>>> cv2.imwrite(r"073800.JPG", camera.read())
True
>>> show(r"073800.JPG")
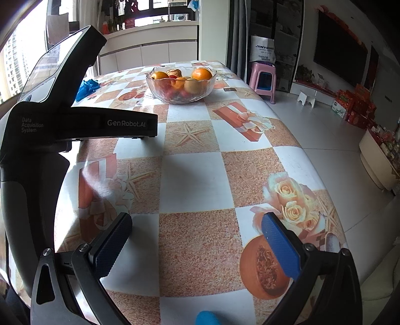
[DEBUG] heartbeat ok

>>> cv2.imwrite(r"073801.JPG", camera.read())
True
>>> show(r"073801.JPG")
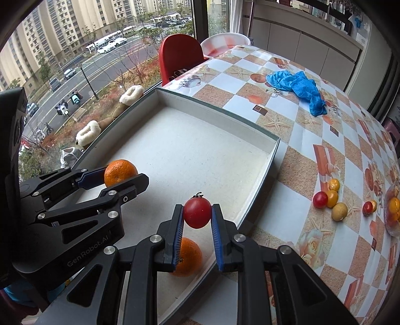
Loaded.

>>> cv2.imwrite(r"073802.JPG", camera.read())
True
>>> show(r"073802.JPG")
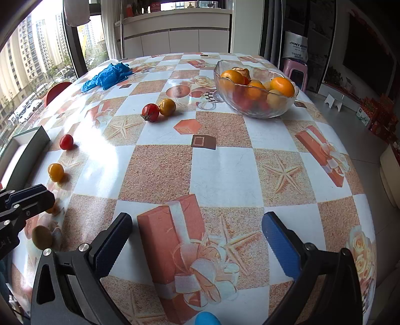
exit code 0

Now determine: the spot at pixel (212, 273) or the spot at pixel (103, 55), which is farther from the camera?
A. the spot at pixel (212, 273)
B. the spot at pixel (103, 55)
B.
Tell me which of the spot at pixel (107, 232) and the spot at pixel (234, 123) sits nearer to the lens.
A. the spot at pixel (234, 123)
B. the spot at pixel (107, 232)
B.
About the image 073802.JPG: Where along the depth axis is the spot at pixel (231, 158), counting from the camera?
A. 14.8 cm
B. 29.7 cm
A.
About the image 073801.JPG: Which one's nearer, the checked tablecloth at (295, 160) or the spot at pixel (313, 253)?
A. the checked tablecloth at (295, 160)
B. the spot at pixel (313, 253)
B.
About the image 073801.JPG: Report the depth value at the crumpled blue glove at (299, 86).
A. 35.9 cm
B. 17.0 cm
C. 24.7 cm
C.
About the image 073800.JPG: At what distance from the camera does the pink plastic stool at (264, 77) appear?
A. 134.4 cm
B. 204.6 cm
A.
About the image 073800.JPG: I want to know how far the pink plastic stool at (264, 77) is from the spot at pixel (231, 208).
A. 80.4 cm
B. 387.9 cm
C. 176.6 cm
C.
